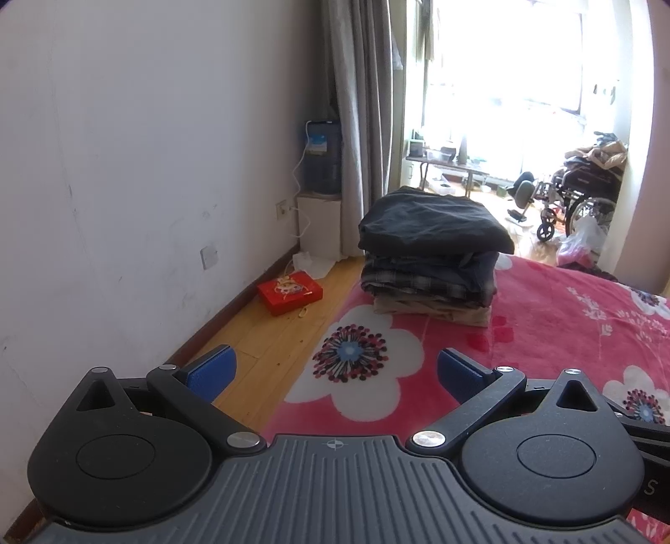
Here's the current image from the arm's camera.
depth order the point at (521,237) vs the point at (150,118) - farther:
The point at (521,237)
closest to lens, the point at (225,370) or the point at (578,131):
The point at (225,370)
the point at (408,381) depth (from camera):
444 millimeters
